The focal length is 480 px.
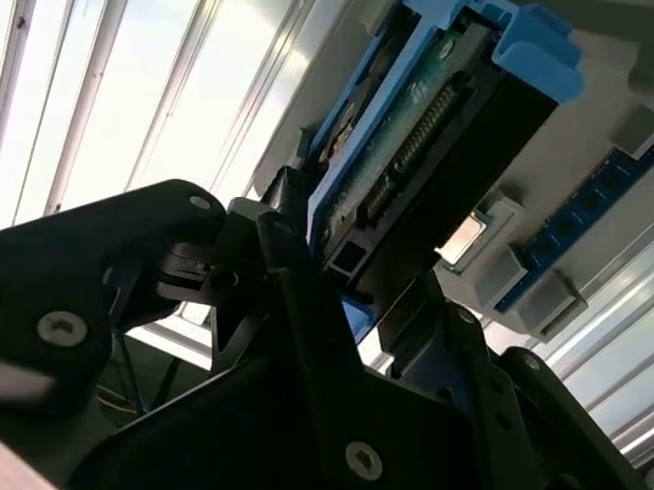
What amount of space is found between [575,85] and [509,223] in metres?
0.188

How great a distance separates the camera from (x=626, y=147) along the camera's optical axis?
24.1 centimetres

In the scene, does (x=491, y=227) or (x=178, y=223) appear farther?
(x=491, y=227)

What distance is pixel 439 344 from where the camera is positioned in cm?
11.0

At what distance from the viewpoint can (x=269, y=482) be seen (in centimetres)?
6.4

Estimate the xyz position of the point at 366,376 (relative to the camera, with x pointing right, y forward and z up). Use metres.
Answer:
(0.006, 0.079, -0.022)

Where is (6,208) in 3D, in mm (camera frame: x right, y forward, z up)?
(-200, 294, 23)

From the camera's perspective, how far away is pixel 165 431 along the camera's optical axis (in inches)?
2.48

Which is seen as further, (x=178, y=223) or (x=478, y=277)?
(x=478, y=277)

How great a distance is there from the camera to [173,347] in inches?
13.56

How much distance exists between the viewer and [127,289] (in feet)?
0.293

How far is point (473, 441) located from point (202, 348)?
0.295m

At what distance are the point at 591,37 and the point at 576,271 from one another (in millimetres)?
188

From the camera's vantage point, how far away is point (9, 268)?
0.069 metres

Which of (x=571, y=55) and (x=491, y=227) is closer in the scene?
(x=571, y=55)

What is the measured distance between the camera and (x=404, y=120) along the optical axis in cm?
12.0

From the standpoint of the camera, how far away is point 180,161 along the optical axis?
10.84 inches

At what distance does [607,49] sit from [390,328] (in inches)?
3.81

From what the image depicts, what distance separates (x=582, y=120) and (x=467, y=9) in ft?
0.551

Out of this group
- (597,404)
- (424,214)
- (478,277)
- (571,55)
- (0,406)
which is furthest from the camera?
(597,404)

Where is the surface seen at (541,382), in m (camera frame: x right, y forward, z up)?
(0.048, 0.109, -0.031)

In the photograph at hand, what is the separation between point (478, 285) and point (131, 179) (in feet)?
0.715

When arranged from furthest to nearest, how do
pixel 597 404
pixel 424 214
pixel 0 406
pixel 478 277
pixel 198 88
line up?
pixel 597 404, pixel 478 277, pixel 198 88, pixel 424 214, pixel 0 406
